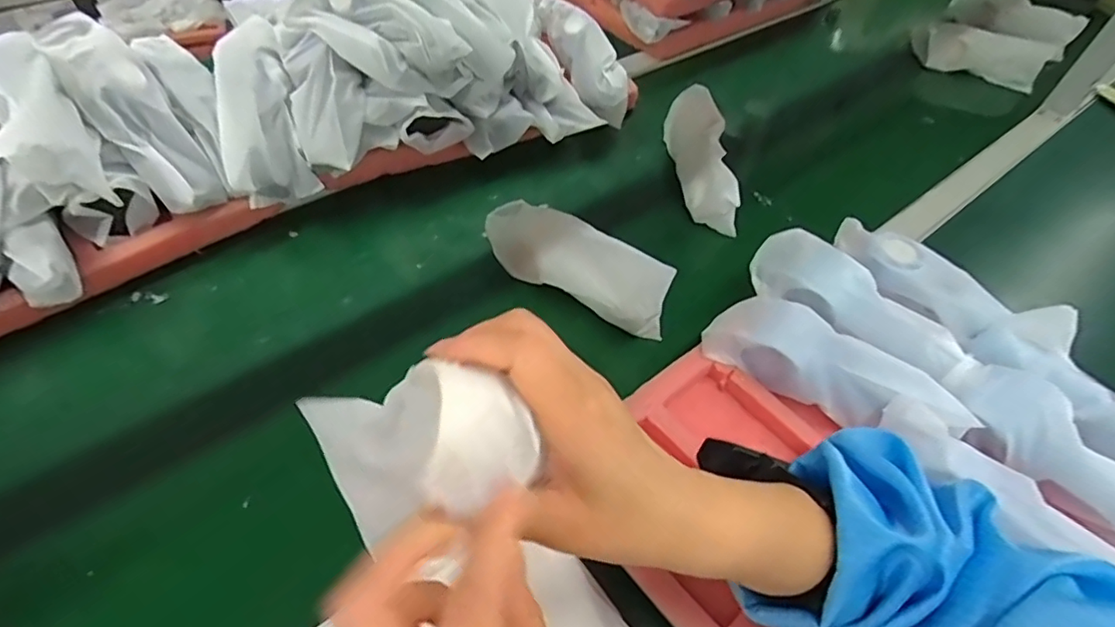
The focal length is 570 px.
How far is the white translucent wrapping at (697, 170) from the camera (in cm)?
66.4
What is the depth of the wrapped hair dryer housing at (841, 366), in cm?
46.7
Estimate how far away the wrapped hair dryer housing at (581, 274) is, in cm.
53.6
